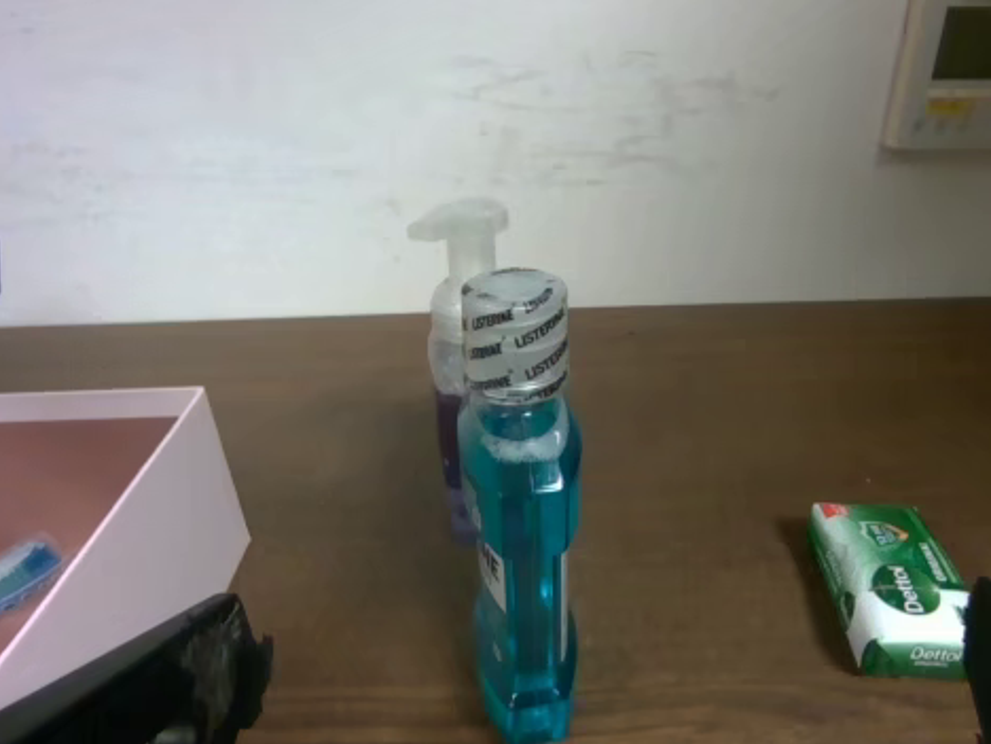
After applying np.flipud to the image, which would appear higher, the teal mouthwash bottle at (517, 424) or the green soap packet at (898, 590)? the green soap packet
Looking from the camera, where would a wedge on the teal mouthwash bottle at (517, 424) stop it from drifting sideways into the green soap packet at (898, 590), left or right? right
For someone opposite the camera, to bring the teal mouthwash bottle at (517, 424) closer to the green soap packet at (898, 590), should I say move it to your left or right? left
